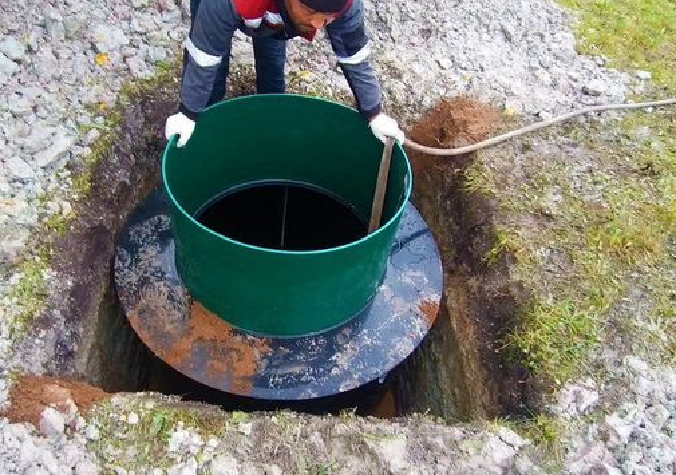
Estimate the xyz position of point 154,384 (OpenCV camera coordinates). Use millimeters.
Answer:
(-838, 673, 3098)

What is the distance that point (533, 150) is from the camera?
10.4 feet

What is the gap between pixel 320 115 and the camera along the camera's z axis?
2.91m

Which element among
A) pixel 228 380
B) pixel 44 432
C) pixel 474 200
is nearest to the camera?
pixel 44 432

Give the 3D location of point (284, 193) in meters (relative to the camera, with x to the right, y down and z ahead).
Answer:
(-0.26, -0.21, 3.33)

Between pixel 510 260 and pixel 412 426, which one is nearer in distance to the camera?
pixel 412 426

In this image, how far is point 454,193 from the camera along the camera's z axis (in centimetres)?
314

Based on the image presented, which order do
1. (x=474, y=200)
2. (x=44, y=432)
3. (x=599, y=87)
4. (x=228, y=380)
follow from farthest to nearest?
(x=599, y=87) > (x=474, y=200) > (x=228, y=380) > (x=44, y=432)

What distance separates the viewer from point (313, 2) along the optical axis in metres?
1.99

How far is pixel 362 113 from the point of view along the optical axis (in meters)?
2.68

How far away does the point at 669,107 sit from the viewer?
3628 millimetres

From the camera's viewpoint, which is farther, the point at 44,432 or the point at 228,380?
the point at 228,380

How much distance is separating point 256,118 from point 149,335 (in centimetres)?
101

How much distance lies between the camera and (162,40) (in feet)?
10.5

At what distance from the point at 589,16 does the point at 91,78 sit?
3.02 m

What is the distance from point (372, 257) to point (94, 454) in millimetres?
1108

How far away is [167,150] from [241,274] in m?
0.51

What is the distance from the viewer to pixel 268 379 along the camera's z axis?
2542mm

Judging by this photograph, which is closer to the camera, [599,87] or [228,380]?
[228,380]

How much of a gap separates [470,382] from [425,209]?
97 centimetres

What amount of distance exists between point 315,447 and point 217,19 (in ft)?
4.43

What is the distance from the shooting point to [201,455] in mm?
2013

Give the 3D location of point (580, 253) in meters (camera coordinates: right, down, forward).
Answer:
(0.94, 0.06, 2.78)
